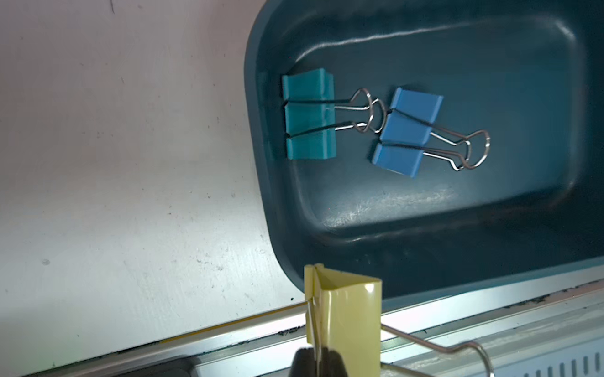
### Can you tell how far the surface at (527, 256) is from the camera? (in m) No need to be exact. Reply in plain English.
From where the picture was taken, the surface at (527, 256) is about 0.18 m away.

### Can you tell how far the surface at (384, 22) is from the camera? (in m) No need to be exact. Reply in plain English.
From where the picture was taken, the surface at (384, 22) is about 0.19 m away.

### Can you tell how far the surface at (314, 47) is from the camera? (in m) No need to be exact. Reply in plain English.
From where the picture was taken, the surface at (314, 47) is about 0.20 m away.

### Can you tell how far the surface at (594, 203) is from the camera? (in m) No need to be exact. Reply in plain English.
From where the picture was taken, the surface at (594, 203) is about 0.21 m away.

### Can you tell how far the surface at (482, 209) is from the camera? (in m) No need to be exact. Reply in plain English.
From where the picture was taken, the surface at (482, 209) is about 0.23 m away.

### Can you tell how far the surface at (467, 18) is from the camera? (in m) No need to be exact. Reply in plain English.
From where the picture was taken, the surface at (467, 18) is about 0.20 m away.

